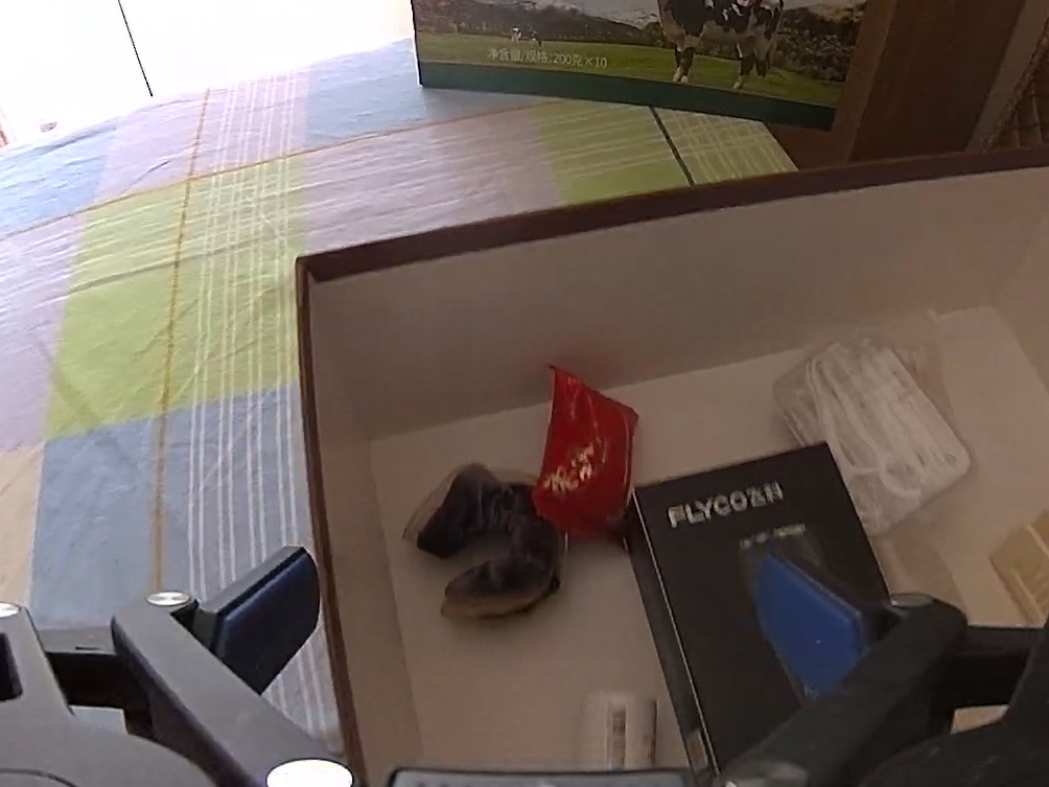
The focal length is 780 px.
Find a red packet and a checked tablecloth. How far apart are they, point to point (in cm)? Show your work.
Red packet: at (585, 453), depth ~ 29.6 cm
Checked tablecloth: at (136, 288), depth ~ 39.7 cm
Difference in the image plane ~ 25.6 cm
Depth difference = 39.7 - 29.6 = 10.1 cm
Straight-line distance = sqrt(difference in the image plane**2 + depth difference**2) = sqrt(25.6**2 + 10.1**2) = 27.5 cm
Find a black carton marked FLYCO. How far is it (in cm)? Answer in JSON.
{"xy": [721, 529], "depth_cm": 26.8}
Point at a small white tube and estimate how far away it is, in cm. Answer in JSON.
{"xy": [620, 733], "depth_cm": 24.3}
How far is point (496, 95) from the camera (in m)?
0.49
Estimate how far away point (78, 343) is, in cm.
37.5
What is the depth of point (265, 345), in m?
0.38
